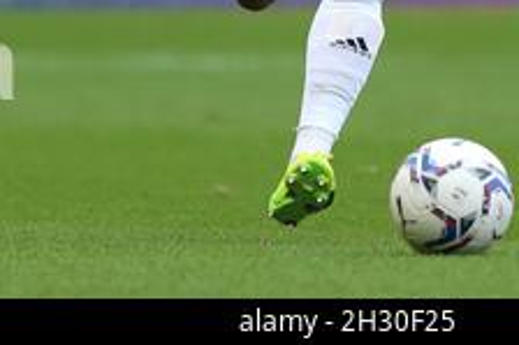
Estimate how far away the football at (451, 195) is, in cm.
743.4
